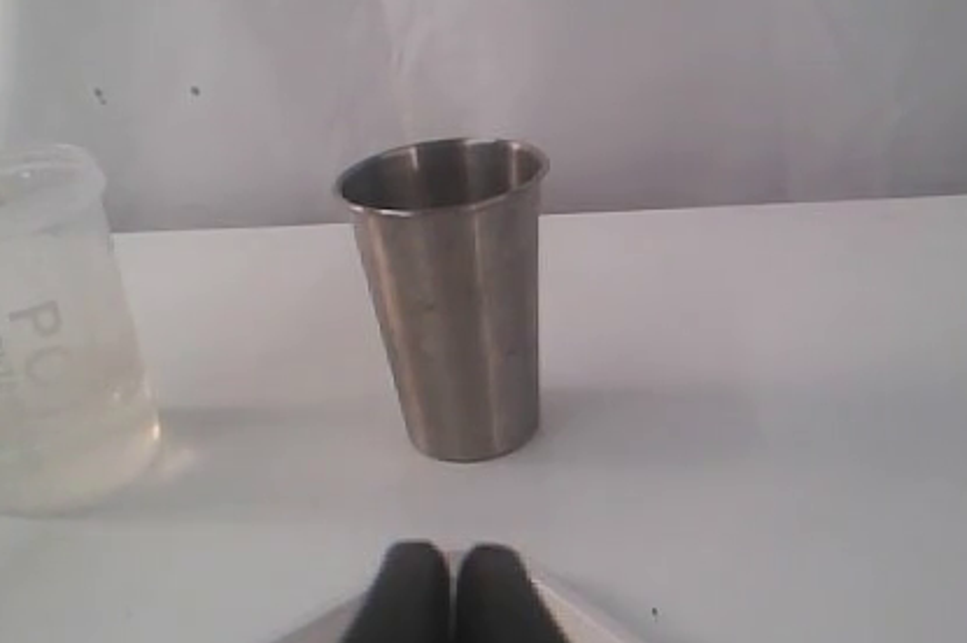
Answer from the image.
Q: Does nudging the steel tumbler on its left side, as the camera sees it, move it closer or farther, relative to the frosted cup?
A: farther
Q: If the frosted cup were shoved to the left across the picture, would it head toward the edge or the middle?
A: the edge
